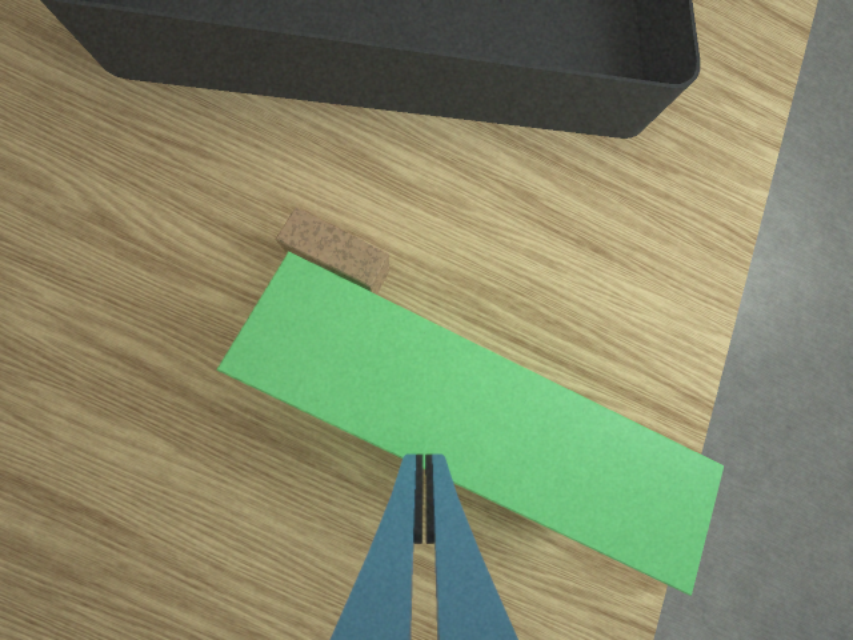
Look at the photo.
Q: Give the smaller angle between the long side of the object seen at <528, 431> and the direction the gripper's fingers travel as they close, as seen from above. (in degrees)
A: 25°
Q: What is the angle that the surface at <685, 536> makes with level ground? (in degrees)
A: 0°
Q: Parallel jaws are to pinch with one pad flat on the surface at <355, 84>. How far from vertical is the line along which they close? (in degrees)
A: 90°
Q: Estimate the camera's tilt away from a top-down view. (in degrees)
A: 12°
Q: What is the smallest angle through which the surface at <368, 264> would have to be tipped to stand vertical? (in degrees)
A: 90°
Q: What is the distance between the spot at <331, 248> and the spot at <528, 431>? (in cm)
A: 13.2 cm
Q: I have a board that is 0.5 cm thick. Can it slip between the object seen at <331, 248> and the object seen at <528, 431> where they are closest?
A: yep
